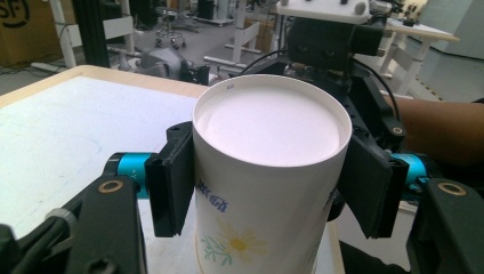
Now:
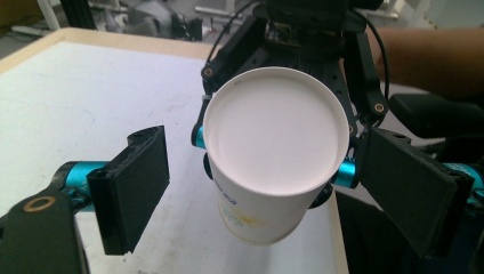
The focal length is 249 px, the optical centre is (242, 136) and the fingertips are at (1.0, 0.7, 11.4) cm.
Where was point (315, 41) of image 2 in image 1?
[326, 78]
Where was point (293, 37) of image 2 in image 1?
[308, 74]
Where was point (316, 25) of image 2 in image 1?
[327, 64]
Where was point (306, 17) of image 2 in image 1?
[317, 52]
